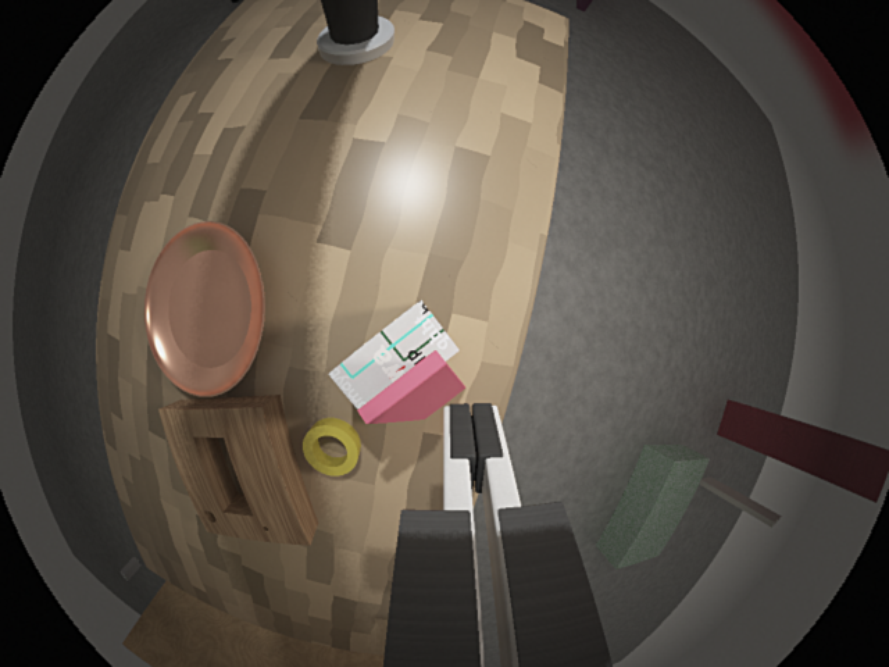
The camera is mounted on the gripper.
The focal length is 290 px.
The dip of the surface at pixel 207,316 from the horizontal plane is 0°.
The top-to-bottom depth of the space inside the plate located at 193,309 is 1.9 centimeters.
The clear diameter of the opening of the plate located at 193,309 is 16.2 centimeters.
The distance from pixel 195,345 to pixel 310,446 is 15.8 centimeters.
